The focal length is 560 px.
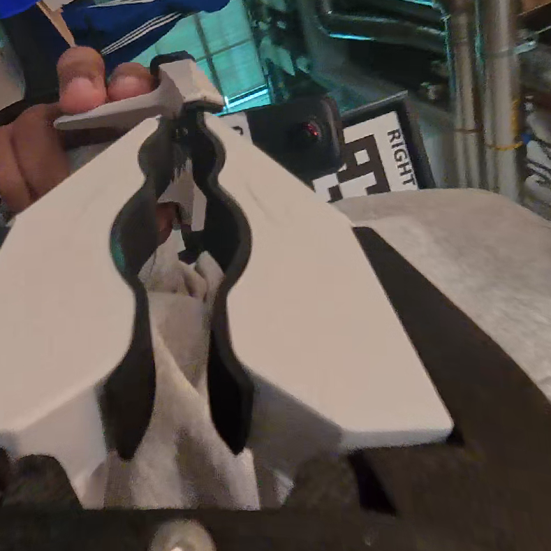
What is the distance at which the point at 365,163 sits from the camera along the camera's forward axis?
88.4 cm

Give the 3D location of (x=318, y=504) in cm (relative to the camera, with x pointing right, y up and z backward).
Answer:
(0.4, -2.2, -6.4)

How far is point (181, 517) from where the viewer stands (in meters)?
0.057

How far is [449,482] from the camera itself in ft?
0.224

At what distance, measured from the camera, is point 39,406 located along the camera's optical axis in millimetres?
67

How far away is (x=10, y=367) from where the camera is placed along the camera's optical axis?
0.070 meters

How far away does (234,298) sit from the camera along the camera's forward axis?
0.083 meters

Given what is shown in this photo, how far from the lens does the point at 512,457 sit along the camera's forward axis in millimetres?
71

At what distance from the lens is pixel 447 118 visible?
3483mm

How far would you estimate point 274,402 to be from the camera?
0.240 ft
